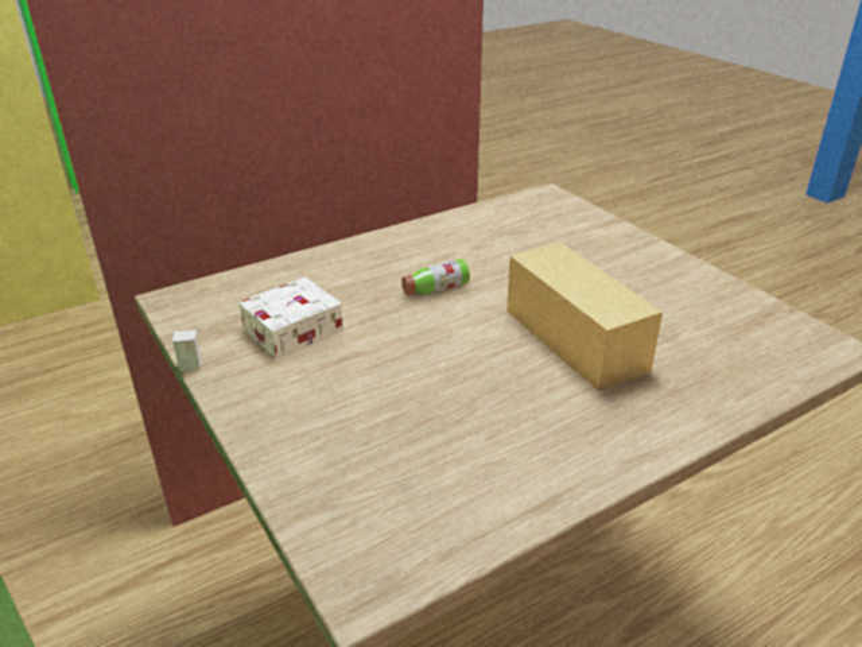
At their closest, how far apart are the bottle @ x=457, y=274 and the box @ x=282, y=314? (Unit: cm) 12.7 centimetres
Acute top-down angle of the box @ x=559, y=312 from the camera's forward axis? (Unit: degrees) 27 degrees
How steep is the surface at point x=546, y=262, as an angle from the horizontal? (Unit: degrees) 0 degrees
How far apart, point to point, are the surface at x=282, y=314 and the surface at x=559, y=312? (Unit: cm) 39.3 centimetres
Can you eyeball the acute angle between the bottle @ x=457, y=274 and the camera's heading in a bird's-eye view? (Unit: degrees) 63 degrees
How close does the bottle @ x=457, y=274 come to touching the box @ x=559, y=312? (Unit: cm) 9.2 centimetres
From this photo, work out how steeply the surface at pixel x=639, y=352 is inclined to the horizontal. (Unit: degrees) 90 degrees
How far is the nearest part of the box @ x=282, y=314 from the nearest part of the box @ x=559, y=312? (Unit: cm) 25.5 centimetres
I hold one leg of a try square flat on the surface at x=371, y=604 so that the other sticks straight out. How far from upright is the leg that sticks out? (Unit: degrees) 0 degrees
